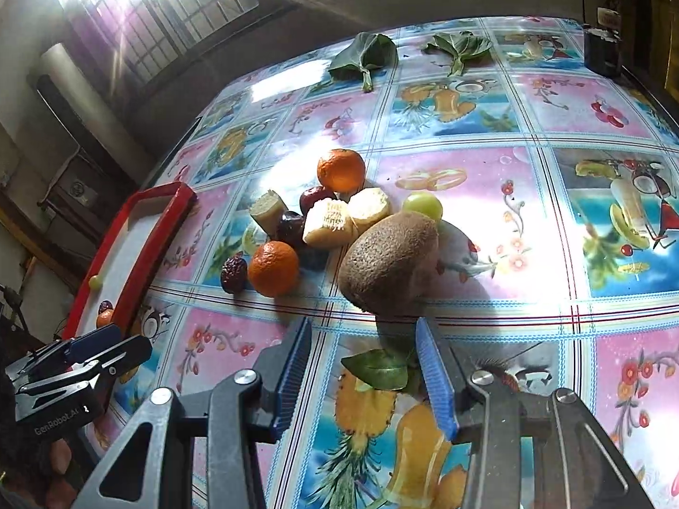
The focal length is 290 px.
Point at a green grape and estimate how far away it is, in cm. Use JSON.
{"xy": [427, 203], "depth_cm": 17.2}
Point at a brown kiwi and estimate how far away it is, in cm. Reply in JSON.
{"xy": [387, 268], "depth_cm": 13.3}
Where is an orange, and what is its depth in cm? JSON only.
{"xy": [274, 263], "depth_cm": 17.3}
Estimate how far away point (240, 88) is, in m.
0.52
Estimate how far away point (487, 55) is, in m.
0.30
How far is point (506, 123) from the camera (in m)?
0.22
